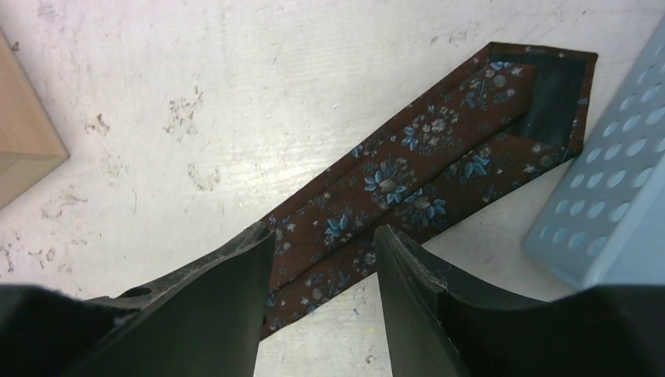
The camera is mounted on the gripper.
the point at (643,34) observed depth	18.6 cm.
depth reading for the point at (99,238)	24.8 cm.
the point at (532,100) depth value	18.8 cm.
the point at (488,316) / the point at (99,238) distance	27.8 cm.
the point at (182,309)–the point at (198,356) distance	1.3 cm.
